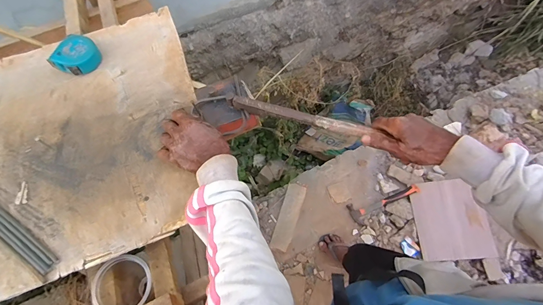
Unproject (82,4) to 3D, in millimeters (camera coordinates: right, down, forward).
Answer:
(-564, -444, 925)

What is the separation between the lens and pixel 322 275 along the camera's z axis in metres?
1.37

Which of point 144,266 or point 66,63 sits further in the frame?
point 66,63

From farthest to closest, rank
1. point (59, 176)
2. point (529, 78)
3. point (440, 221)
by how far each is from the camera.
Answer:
point (529, 78), point (440, 221), point (59, 176)

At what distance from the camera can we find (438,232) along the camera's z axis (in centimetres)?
137.6

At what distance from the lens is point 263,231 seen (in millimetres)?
1485

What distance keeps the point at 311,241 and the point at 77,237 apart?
108.4cm

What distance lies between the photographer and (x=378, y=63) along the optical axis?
2152 millimetres

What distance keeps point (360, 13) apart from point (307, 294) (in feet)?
4.97

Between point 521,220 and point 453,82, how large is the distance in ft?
7.58

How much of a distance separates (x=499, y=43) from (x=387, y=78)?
0.94 metres

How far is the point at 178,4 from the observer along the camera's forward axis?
135.2 cm

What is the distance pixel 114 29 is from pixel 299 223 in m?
1.09

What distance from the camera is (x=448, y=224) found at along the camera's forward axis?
1375 mm

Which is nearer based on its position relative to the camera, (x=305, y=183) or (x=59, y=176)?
(x=59, y=176)

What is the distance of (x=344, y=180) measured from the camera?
61.59 inches

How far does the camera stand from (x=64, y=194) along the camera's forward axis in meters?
0.54

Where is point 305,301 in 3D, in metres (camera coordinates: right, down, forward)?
(0.146, 0.641, 1.333)

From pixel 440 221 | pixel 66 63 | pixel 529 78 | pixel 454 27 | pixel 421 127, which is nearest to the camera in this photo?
pixel 421 127

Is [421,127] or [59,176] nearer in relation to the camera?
[421,127]

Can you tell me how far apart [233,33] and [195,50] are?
0.21 metres

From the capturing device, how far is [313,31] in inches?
67.74

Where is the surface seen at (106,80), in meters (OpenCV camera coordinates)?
(-0.337, -0.147, 0.632)
